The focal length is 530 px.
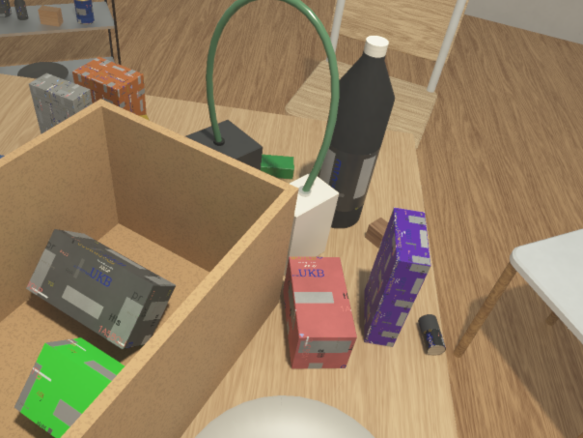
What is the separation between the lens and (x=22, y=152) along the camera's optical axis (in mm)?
597

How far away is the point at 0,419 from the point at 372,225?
57.6 centimetres

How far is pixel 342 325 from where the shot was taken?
66.0 cm

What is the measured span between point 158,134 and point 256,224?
197 millimetres

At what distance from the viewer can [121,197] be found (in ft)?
2.573

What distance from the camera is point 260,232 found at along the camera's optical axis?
1.816ft

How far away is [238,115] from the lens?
1.091m

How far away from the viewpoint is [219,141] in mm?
859

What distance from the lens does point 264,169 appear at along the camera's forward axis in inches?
37.29

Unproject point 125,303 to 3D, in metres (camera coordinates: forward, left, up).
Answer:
(0.633, 0.200, -0.101)

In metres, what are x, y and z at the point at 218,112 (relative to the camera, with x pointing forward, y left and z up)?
(1.090, 0.151, 0.220)

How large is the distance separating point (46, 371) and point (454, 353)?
1.364 meters

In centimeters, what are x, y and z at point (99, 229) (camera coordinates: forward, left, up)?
(79.3, 29.1, -1.6)

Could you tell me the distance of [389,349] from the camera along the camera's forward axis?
732 mm

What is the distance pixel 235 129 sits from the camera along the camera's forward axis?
0.898 meters

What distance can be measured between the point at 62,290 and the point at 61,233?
0.072 meters
